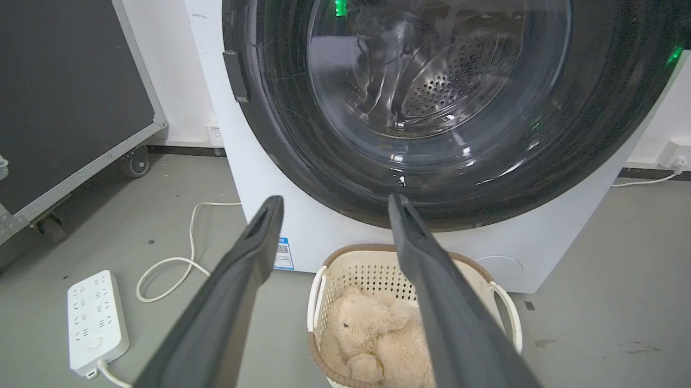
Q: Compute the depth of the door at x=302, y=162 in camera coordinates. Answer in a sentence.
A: From the lens, the door at x=302, y=162 is about 38.2 cm away.
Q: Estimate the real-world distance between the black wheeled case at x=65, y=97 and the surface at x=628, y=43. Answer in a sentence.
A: The actual distance between the black wheeled case at x=65, y=97 and the surface at x=628, y=43 is close to 116.1 cm.
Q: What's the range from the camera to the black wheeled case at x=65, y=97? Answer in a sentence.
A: From where the picture was taken, the black wheeled case at x=65, y=97 is about 69.6 cm away.
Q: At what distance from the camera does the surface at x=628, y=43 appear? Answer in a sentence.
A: Along the camera's viewing axis, the surface at x=628, y=43 is 24.3 cm out.
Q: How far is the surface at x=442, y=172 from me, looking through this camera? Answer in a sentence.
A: The surface at x=442, y=172 has a depth from the camera of 38.6 cm.
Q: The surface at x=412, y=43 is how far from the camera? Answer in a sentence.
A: The camera depth at the surface at x=412, y=43 is 34.5 cm.
